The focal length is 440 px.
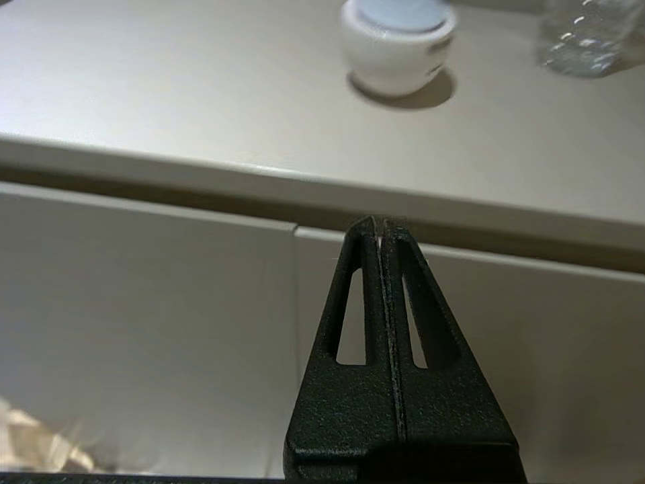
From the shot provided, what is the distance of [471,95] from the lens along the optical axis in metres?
0.330

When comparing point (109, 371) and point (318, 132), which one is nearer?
point (318, 132)

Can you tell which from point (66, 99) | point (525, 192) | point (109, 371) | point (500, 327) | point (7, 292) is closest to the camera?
point (525, 192)

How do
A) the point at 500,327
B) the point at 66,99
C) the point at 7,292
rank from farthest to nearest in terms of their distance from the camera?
the point at 7,292 > the point at 500,327 > the point at 66,99

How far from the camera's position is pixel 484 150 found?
0.291 metres

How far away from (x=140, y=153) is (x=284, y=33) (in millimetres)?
174

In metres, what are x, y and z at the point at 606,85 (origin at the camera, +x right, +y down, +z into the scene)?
(0.235, -0.130, 0.349)

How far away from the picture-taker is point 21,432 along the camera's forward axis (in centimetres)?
102.3

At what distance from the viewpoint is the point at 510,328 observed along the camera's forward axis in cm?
35.3

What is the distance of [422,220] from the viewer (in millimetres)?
282

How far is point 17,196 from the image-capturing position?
317 mm

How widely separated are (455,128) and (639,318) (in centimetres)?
20.3

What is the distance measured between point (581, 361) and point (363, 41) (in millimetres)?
327

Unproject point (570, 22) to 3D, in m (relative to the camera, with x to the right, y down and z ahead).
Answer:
(0.206, -0.182, 0.352)

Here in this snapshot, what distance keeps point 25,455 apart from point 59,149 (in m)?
1.018

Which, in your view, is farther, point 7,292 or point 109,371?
point 109,371

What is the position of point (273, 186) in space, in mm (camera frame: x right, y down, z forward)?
(-30, -35, 279)

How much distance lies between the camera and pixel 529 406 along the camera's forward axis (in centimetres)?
46.1

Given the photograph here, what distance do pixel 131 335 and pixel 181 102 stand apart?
0.267m

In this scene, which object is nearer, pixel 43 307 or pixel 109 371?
pixel 43 307

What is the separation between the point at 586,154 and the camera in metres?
0.294

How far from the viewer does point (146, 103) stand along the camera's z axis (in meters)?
0.307

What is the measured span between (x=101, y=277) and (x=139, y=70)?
6.89 inches
